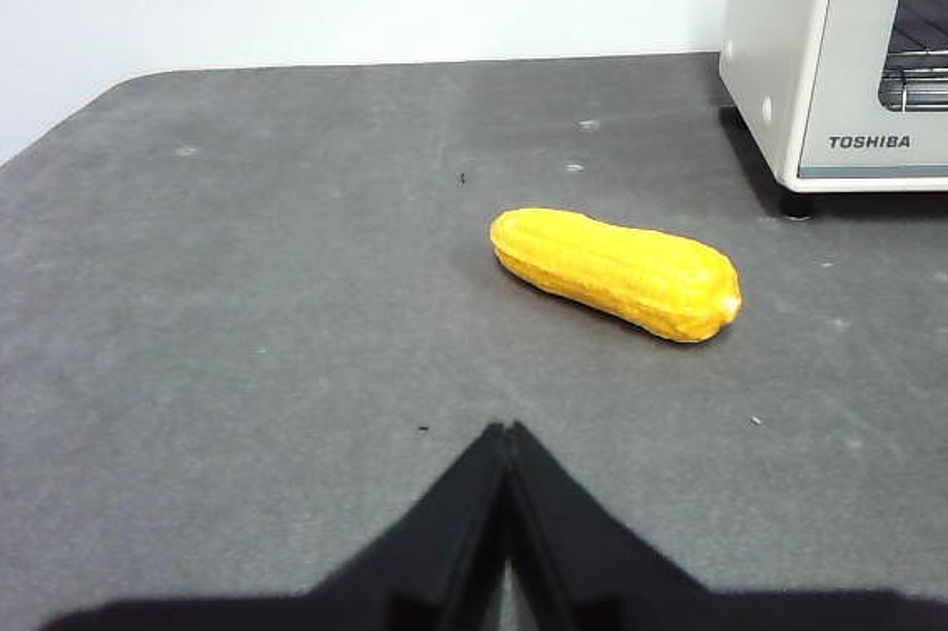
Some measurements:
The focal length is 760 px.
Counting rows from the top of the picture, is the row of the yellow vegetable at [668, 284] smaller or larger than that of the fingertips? The row number is smaller for the yellow vegetable at [668, 284].
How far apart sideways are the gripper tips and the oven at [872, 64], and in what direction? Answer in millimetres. 181 millimetres right or so.
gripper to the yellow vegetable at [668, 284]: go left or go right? For the yellow vegetable at [668, 284], it's right.
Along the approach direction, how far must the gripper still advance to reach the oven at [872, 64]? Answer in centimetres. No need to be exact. I'd say 29 centimetres.
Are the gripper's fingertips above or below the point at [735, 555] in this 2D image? In the 2D image, the gripper's fingertips are above the point at [735, 555].
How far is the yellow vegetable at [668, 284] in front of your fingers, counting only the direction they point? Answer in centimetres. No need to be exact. About 20 centimetres along the axis.
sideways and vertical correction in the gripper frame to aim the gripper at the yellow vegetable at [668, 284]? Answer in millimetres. The gripper should go 70 millimetres right and 40 millimetres down.
